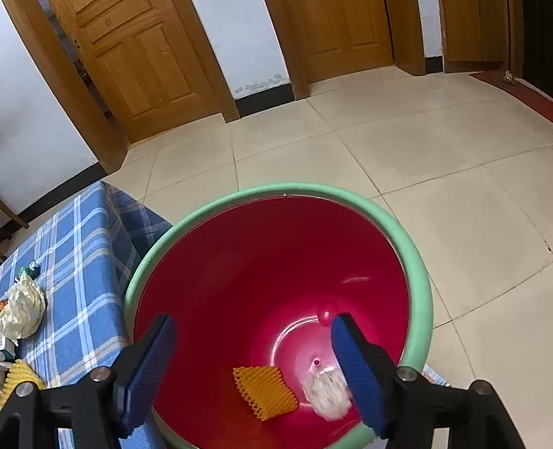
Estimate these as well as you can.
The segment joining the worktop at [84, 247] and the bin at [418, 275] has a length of 0.31 meters.
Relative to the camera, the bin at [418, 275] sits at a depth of 0.15 meters.
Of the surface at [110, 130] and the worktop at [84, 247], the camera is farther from the surface at [110, 130].
